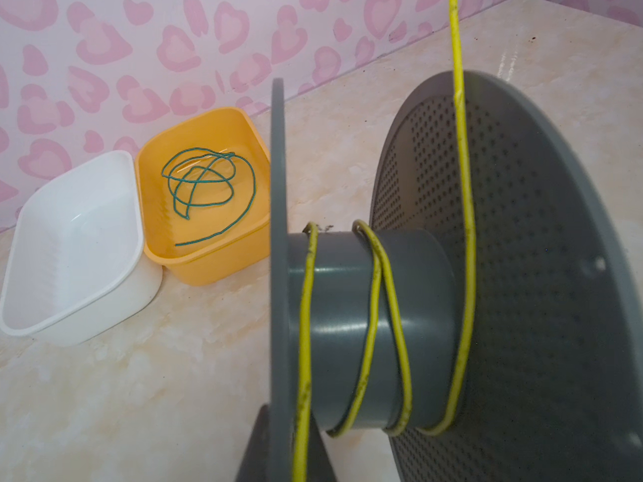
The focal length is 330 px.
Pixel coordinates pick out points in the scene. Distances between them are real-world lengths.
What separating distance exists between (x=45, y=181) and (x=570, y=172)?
671 mm

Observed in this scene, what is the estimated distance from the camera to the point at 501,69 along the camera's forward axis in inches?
20.58

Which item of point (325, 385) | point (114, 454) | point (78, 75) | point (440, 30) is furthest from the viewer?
point (440, 30)

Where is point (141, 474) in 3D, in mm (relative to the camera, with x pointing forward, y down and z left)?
(268, 183, 151)

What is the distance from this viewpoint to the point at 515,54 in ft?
1.770

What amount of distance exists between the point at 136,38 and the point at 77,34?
0.242 ft

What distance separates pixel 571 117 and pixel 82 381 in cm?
62.5

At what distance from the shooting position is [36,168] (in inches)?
19.24

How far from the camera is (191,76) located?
20.17 inches

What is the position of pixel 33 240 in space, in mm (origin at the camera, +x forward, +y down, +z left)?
(397, -1, 377)

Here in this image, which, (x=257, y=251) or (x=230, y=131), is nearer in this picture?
(x=257, y=251)

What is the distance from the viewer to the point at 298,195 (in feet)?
1.427

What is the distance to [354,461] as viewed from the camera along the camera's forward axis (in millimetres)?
256

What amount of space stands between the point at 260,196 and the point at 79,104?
31.7cm

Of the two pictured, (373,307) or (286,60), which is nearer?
(373,307)

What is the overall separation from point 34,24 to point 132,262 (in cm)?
34.8

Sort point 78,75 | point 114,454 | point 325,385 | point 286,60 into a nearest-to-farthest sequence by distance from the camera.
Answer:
1. point 325,385
2. point 114,454
3. point 78,75
4. point 286,60

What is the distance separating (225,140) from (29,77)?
0.913 feet

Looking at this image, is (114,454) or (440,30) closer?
(114,454)

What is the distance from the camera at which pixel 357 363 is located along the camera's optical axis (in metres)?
0.116

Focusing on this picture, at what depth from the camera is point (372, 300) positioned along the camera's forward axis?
0.116 metres

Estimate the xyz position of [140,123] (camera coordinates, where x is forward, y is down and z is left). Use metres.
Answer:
(0.520, -0.182, 0.302)

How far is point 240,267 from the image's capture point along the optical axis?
0.365m
